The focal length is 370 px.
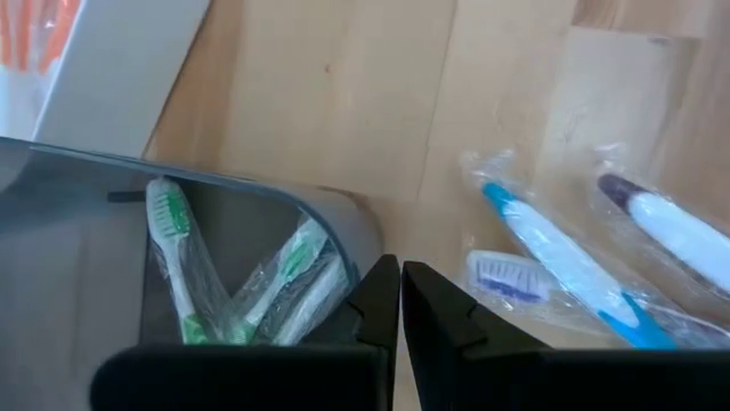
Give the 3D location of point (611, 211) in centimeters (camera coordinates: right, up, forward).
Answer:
(9.5, -0.2, 14.2)

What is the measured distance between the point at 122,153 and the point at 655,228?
225 mm

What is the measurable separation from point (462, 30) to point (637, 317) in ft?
0.409

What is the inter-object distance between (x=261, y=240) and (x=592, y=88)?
15.3cm

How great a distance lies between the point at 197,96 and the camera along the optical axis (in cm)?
17.7

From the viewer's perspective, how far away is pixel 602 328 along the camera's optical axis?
142 mm

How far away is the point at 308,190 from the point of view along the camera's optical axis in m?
0.159

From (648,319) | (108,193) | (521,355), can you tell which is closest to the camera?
(521,355)

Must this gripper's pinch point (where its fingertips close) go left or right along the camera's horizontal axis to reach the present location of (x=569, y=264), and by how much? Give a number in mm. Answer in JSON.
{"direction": "right", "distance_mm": 63}

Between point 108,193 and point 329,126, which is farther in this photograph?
point 108,193

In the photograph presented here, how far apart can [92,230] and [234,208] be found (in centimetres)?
8.6

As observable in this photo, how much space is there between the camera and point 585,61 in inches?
5.48

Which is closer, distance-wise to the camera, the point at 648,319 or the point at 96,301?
the point at 648,319

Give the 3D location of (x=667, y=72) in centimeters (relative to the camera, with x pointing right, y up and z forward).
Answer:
(11.0, 4.9, 13.4)

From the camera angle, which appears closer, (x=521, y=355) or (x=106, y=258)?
(x=521, y=355)

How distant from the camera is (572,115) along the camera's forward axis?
14.2cm

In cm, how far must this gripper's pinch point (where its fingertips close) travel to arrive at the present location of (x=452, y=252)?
5.5

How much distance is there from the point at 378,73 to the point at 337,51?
2.1 centimetres

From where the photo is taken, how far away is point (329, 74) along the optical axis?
162mm

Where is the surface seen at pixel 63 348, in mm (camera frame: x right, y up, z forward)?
(-173, -81, 210)

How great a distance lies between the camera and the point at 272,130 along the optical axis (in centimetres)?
17.0

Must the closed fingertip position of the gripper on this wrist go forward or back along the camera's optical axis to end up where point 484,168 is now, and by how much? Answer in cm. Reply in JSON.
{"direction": "forward", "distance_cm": 4.2}

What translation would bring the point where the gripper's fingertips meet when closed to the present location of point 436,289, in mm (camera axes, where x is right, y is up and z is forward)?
(5, 0, -28)

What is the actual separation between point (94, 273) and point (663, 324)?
0.860 ft

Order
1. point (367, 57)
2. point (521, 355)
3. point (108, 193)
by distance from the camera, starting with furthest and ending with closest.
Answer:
point (108, 193), point (367, 57), point (521, 355)

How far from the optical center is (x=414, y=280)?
8.7 cm

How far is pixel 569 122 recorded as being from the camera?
5.61 inches
